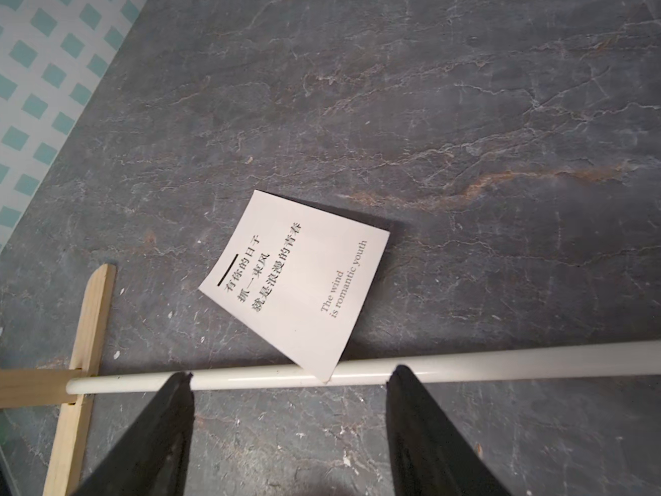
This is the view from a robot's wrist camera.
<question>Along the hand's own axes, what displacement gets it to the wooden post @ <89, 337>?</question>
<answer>20.1 cm to the left, then 17.7 cm down, then 18.7 cm forward</answer>
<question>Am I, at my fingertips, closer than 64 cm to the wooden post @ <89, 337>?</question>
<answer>yes</answer>
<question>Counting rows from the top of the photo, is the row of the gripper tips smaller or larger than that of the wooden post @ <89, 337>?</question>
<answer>larger</answer>
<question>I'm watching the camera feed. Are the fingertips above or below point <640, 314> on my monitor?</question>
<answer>below</answer>
